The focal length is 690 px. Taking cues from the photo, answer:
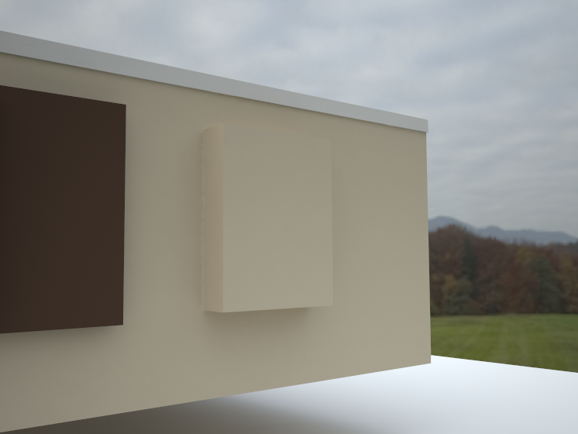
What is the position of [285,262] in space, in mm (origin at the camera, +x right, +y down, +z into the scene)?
(-25, 347, 5266)

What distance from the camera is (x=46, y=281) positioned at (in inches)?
169

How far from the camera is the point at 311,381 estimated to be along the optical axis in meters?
5.72

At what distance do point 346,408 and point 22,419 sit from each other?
457cm

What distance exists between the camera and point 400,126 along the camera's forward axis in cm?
657

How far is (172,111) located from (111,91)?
1.55ft

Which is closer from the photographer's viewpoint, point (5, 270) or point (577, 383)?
point (5, 270)

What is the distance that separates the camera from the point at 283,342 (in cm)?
556

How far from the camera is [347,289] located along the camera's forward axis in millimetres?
6038

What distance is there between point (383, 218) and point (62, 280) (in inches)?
121

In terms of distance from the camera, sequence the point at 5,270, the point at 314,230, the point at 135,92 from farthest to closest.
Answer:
the point at 314,230 → the point at 135,92 → the point at 5,270

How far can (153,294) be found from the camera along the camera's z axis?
4.87 m

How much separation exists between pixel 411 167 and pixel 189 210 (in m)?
2.52

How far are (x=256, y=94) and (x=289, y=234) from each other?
1169 millimetres

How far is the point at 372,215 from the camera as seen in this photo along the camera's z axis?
6285 millimetres

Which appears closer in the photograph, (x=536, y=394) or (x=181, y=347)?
(x=181, y=347)

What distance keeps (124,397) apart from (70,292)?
2.79ft

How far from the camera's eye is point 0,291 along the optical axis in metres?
4.12

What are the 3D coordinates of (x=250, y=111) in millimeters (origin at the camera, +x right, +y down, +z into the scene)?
(-305, -838, 5487)

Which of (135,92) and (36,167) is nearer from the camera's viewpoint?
(36,167)

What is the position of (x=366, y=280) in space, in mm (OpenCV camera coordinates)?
(698, 578, 6188)

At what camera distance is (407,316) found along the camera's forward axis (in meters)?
6.50

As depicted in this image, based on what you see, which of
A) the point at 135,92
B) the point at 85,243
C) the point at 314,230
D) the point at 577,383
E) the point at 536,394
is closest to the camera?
the point at 85,243
